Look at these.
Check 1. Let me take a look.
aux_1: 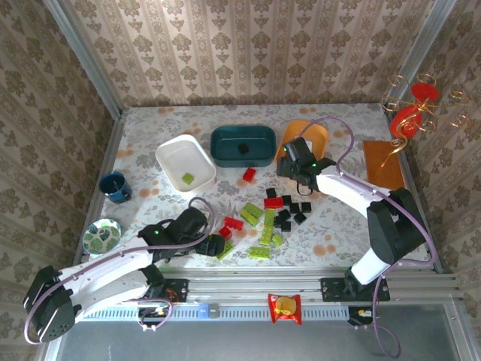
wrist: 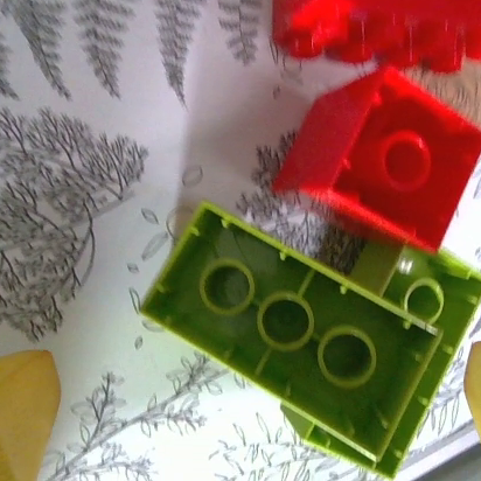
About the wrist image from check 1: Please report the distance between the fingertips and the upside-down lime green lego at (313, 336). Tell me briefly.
That's about 2.0 centimetres.
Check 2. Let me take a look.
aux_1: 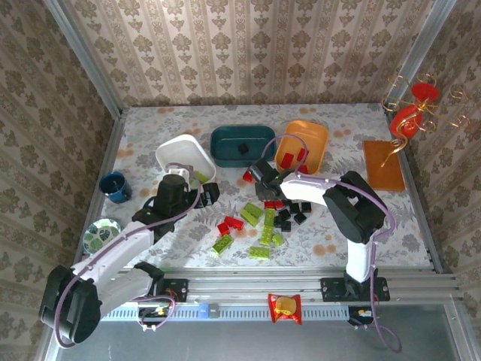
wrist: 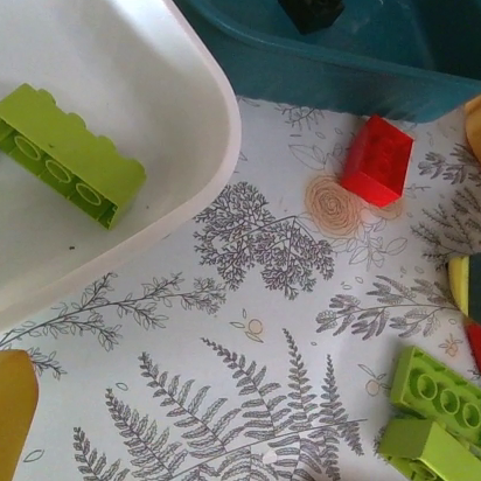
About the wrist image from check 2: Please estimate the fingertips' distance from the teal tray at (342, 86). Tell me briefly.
About 19.9 centimetres from the teal tray at (342, 86).
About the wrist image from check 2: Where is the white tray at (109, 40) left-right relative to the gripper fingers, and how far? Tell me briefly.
7.6 centimetres left.
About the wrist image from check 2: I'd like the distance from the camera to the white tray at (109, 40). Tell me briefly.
23.0 centimetres.
